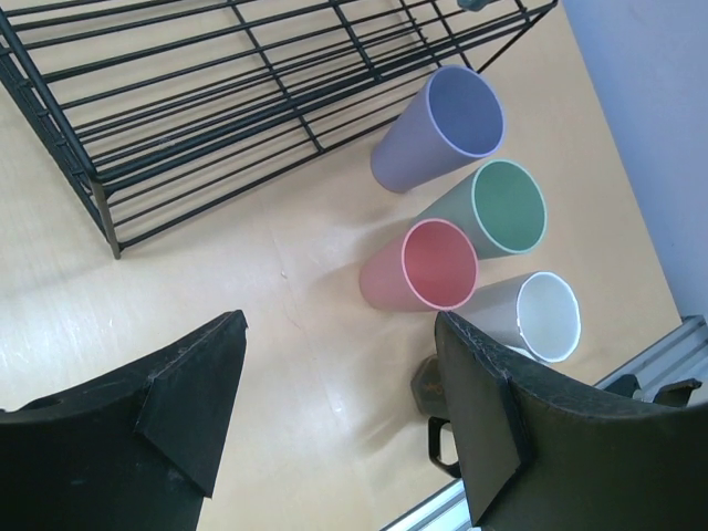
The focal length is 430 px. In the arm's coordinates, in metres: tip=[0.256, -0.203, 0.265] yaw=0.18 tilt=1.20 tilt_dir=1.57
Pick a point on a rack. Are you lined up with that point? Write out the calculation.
Rack: at (160, 126)
Going straight down, the gripper lands at: (224, 361)
Offset right in the image ≈ -0.072 m
Offset up in the image ≈ 0.201 m
Image right, in the arm's axes = (cos(yaw), sin(yaw)) = (cos(0.18), sin(0.18)) = (0.984, 0.179)
Image up, in the arm's axes = (-sin(yaw), cos(yaw)) = (-0.179, 0.984)
Move = offset right × image right + offset up × image up = -0.072 × (0.984, 0.179) + 0.201 × (-0.179, 0.984) = (-0.107, 0.185) m
New position = tip + move = (0.256, -0.203) + (-0.107, 0.185) = (0.149, -0.018) m
Length of the move = √((-0.107)² + 0.185²) = 0.214 m
Lined up (within 0.02 m)? 0.214 ≥ 0.02, so no
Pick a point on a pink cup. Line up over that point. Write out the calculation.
Pink cup: at (424, 271)
Going straight down, the gripper lands at: (224, 361)
Offset right in the image ≈ 0.174 m
Offset up in the image ≈ 0.087 m
Image right, in the arm's axes = (cos(yaw), sin(yaw)) = (cos(0.18), sin(0.18)) = (0.984, 0.179)
Image up, in the arm's axes = (-sin(yaw), cos(yaw)) = (-0.179, 0.984)
Move = offset right × image right + offset up × image up = 0.174 × (0.984, 0.179) + 0.087 × (-0.179, 0.984) = (0.156, 0.117) m
New position = tip + move = (0.256, -0.203) + (0.156, 0.117) = (0.412, -0.086) m
Length of the move = √(0.156² + 0.117²) = 0.195 m
Lined up to begin with (within 0.02 m)? 0.195 ≥ 0.02, so no
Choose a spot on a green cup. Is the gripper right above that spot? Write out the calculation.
Green cup: at (498, 205)
Going straight down, the gripper lands at: (224, 361)
Offset right in the image ≈ 0.235 m
Offset up in the image ≈ 0.150 m
Image right, in the arm's axes = (cos(yaw), sin(yaw)) = (cos(0.18), sin(0.18)) = (0.984, 0.179)
Image up, in the arm's axes = (-sin(yaw), cos(yaw)) = (-0.179, 0.984)
Move = offset right × image right + offset up × image up = 0.235 × (0.984, 0.179) + 0.150 × (-0.179, 0.984) = (0.204, 0.190) m
New position = tip + move = (0.256, -0.203) + (0.204, 0.190) = (0.460, -0.013) m
Length of the move = √(0.204² + 0.190²) = 0.279 m
Lined up (within 0.02 m)? 0.279 ≥ 0.02, so no
